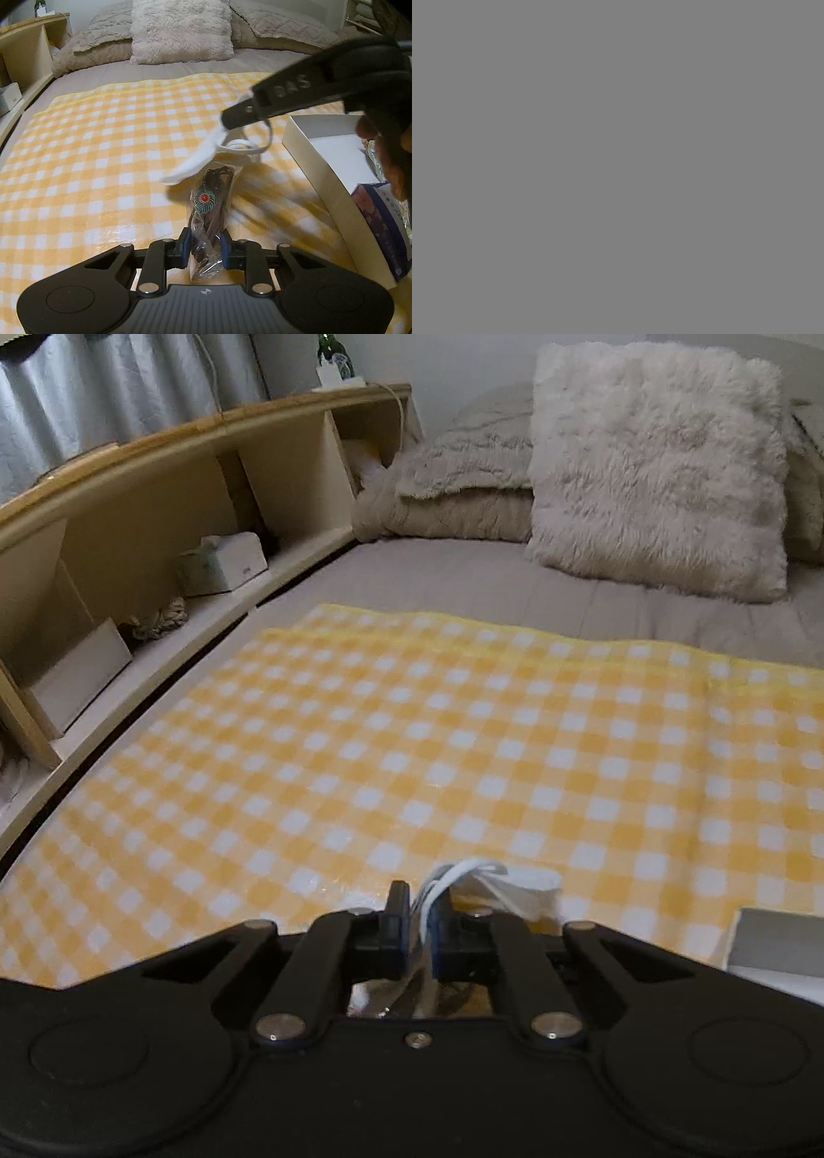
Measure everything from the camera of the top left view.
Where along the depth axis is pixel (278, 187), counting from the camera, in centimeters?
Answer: 23.5
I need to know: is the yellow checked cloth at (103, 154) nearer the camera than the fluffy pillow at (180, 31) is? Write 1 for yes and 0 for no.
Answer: 1
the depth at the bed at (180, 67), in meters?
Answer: 0.498
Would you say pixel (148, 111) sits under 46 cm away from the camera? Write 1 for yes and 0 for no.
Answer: 1
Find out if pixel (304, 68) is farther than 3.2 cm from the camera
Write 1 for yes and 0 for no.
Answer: 1
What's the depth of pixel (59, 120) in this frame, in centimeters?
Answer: 30.7
